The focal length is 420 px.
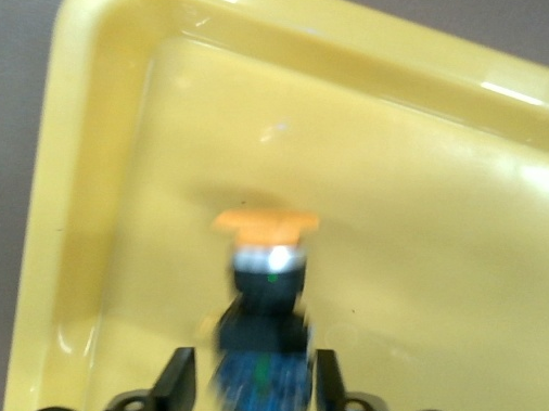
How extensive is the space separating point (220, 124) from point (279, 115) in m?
0.03

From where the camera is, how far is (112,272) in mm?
196

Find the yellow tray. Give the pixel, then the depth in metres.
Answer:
(391, 175), 0.182 metres

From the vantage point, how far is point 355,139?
0.587ft

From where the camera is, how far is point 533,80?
0.15 meters

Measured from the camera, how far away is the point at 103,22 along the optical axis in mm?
143

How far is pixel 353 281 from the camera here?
19.4 cm

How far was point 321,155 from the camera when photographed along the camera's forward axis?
0.18 metres

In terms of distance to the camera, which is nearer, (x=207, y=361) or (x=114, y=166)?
(x=114, y=166)

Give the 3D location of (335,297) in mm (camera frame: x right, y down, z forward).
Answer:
(29, 43, 196)

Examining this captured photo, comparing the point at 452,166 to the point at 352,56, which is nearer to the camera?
the point at 352,56

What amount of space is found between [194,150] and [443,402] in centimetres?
17.5

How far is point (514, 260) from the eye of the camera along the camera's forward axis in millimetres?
188

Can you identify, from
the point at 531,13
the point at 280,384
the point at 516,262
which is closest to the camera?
the point at 280,384

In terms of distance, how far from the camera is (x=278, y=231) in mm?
147

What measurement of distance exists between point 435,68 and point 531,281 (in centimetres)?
11.2

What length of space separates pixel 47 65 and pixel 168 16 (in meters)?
0.06

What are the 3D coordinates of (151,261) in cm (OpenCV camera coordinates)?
(-5.7, 2.6, 19.4)
